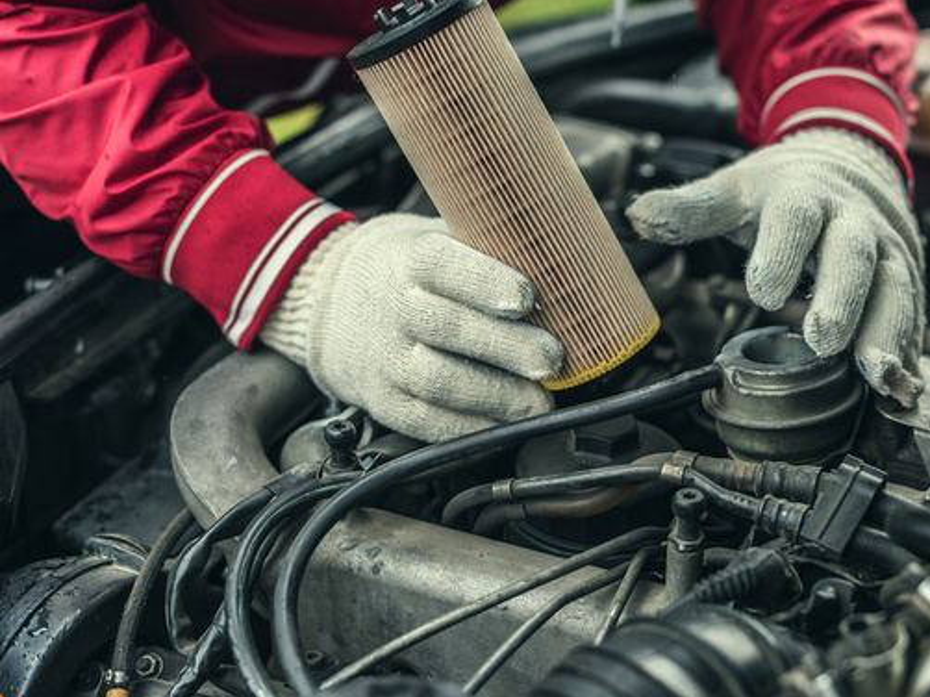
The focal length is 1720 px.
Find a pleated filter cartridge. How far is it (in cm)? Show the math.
Position in the image: (502, 173)
Endpoints: (395, 6), (625, 358)
Span in the image = √((625 − 395)² + (358 − 6)²) = 420 px
Real span ≈ 17.6 cm
Distance = focal length × real span / span in the image = 1720 × 17.6 / 420 = 72.1 cm
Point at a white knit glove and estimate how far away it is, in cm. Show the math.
Position in the image: (417, 330)
Endpoints: (291, 282), (551, 375)
Span in the image = √((551 − 291)² + (375 − 282)²) = 276 px
Real span ≈ 12.2 cm
Distance = focal length × real span / span in the image = 1720 × 12.2 / 276 = 76.0 cm
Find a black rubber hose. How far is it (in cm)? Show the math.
Position in the image: (443, 462)
Endpoints: (273, 607), (714, 366)
Span in the image = √((714 − 273)² + (607 − 366)²) = 503 px
Real span ≈ 20.8 cm
Distance = focal length × real span / span in the image = 1720 × 20.8 / 503 = 71.1 cm
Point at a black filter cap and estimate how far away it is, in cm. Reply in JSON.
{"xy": [414, 23], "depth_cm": 68.7}
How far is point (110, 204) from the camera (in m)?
0.793
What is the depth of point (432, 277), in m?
0.747
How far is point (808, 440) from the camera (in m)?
0.738
